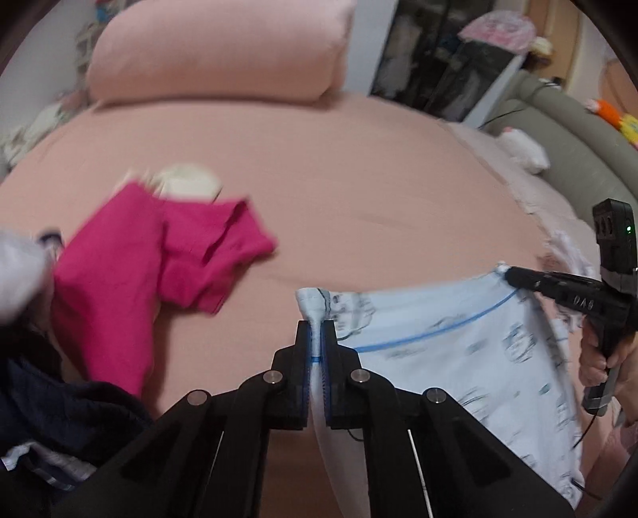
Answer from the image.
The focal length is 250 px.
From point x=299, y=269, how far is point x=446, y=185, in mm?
350 millimeters
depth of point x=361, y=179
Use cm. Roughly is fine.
31 centimeters
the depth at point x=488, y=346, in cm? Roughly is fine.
15 centimeters
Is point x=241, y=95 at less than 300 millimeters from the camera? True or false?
false
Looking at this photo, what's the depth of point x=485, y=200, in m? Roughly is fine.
0.41 meters
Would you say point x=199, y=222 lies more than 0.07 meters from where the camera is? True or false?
true
